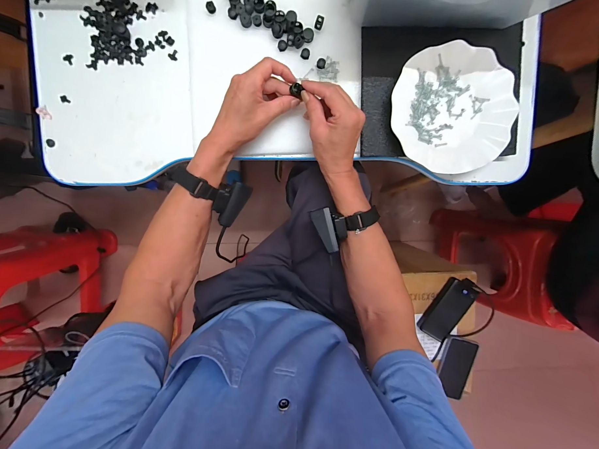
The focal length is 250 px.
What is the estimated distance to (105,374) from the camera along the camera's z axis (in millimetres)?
225

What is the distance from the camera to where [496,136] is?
1.270ft

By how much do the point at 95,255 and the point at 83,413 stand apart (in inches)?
38.42

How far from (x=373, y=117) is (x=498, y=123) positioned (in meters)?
0.188

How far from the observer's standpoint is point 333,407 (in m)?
0.258

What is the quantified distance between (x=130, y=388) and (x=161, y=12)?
1.659 feet

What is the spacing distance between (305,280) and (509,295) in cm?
65.8

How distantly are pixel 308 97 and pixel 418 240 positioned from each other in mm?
940

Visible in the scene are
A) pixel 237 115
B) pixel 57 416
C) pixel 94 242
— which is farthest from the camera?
pixel 94 242

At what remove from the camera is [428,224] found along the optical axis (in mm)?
1099

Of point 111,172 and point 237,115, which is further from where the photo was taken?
point 111,172

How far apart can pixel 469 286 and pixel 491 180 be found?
0.310 m

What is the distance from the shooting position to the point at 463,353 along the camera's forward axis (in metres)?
0.653

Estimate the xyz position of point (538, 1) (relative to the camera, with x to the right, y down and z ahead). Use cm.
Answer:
(34.2, -32.0, 36.4)

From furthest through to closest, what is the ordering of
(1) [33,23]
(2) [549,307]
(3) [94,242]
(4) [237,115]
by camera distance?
(3) [94,242]
(2) [549,307]
(1) [33,23]
(4) [237,115]

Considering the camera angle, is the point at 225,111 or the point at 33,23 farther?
the point at 33,23

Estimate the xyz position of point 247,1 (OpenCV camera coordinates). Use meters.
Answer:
(-0.078, -0.333, 0.378)

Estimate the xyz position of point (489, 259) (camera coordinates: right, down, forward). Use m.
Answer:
(0.821, 0.151, 1.096)

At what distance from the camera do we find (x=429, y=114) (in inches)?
15.52

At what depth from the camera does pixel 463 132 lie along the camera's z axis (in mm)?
394

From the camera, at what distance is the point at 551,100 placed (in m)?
0.796

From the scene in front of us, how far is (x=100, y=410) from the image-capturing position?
0.209m
